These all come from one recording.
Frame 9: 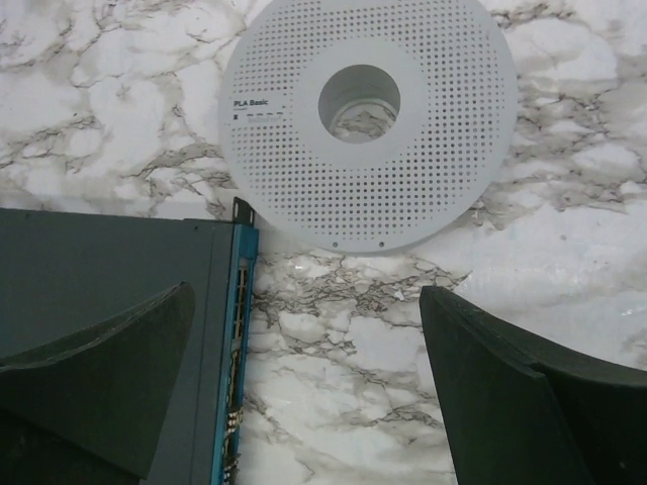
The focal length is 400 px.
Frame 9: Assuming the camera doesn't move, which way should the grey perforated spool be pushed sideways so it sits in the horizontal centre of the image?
Left.
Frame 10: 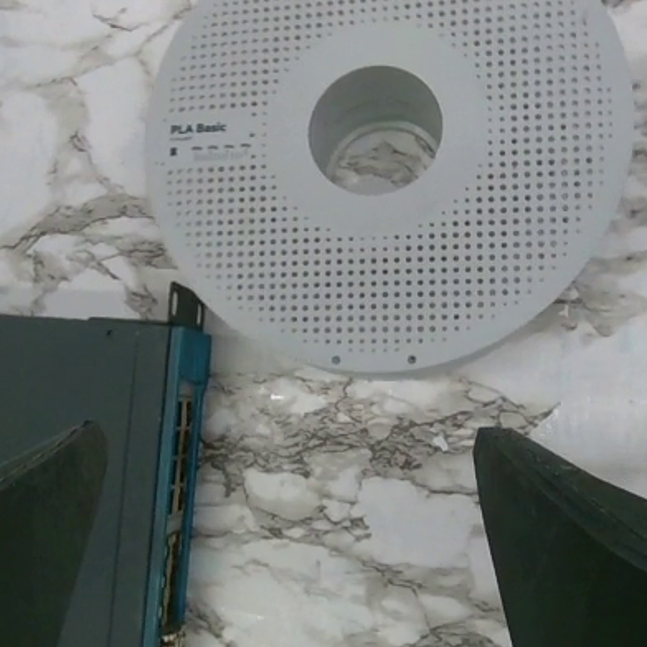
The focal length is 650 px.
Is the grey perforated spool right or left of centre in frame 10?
Right.
